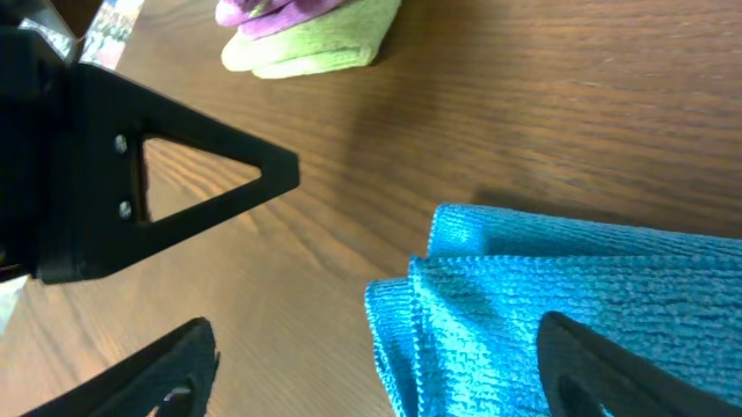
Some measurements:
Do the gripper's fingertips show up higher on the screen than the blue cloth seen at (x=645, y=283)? no
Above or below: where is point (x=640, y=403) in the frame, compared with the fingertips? below
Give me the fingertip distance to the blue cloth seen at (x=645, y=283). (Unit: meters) 0.091 metres
